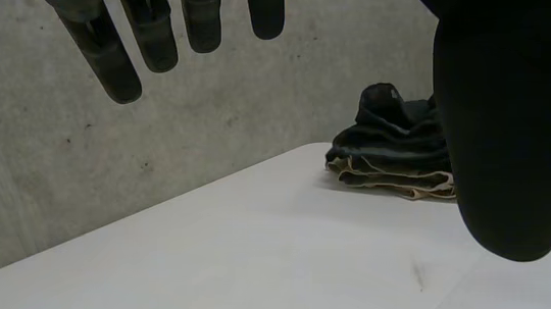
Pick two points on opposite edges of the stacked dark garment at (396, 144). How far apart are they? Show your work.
True size ≈ 13.4 cm
Endpoints: (388, 188), (405, 101)
Apparent size = √((405 − 388)² + (188 − 101)²) = 89 px
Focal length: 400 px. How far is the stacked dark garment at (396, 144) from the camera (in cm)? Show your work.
Depth = focal length × true size / apparent size = 400 × 13.4 / 89 = 60.2 cm
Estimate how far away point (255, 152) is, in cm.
89.6
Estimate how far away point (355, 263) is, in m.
0.44
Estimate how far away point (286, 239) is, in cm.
51.9
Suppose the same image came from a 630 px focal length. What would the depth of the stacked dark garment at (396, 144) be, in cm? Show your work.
Depth = focal length × true size / apparent size = 630 × 13.4 / 89 = 94.9 cm
